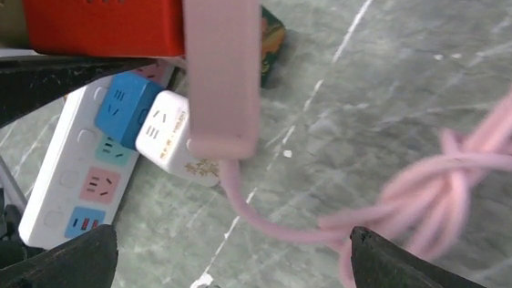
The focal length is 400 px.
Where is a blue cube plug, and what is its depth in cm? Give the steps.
Location: (128, 99)
Edge pixels: (111, 138), (140, 77)
Span in the image = √((140 − 111)² + (138 − 77)²) = 68 px
True span ≈ 5.7 cm
Depth = focal length × true span / span in the image = 400 × 5.7 / 68 = 33.5 cm
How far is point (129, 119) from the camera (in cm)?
32.4
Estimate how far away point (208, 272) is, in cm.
33.4
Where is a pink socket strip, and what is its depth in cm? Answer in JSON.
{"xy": [408, 196], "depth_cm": 24.1}
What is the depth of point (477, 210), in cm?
22.6
